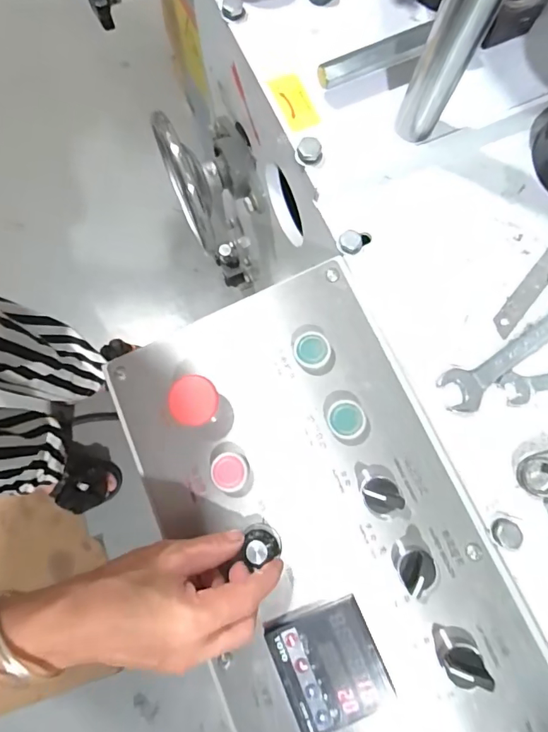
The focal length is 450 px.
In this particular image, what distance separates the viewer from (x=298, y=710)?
338 millimetres

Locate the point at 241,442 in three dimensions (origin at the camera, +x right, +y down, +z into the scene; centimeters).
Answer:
(-2.7, 6.2, 37.4)

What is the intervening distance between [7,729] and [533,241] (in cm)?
138.3

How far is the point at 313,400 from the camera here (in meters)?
0.372

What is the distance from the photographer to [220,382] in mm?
381

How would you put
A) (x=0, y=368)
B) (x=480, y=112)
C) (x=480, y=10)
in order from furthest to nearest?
(x=0, y=368)
(x=480, y=112)
(x=480, y=10)

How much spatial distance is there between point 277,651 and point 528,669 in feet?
0.558

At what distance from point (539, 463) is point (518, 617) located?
0.108 metres

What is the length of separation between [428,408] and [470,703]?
200 millimetres

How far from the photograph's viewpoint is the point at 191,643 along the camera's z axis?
0.281m

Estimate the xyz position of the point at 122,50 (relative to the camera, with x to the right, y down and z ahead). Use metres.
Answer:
(-0.422, -0.875, 1.173)

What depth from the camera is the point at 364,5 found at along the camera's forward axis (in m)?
0.417

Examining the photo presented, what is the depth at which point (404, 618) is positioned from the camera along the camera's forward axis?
0.344m

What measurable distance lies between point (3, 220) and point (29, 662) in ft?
3.933

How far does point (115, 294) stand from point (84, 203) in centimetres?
29.7

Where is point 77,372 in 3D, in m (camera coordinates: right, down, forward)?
(-0.418, 0.012, 0.941)

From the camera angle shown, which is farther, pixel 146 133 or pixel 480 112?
pixel 146 133

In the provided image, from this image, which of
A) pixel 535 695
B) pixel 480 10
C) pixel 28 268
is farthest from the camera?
pixel 28 268

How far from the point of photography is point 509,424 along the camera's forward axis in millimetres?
360

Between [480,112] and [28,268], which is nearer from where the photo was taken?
[480,112]

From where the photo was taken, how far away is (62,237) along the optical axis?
1.176 m

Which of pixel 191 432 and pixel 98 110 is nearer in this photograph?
pixel 191 432

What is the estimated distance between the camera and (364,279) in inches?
15.06
